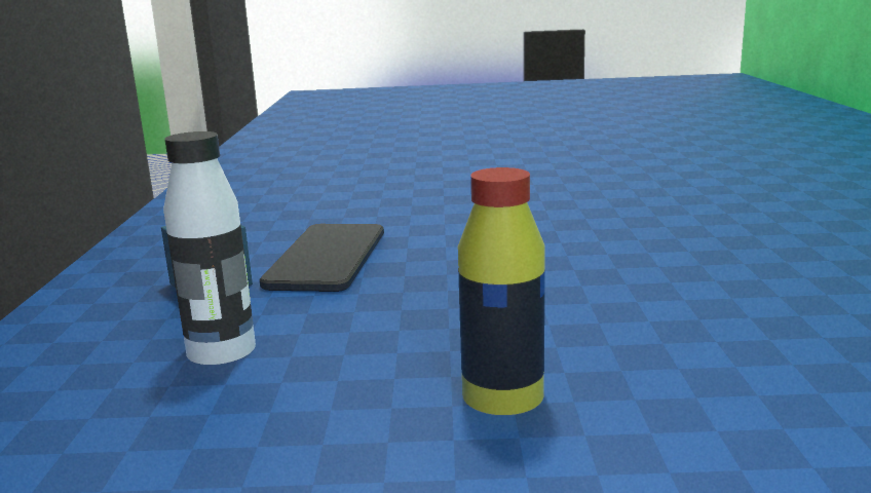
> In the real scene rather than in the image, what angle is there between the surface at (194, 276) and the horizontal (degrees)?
90°
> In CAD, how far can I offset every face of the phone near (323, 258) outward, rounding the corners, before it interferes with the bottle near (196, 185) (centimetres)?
7.6 centimetres
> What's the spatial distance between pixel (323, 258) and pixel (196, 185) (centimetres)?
19.6 centimetres
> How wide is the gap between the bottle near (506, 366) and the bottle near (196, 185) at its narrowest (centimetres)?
14.5 centimetres
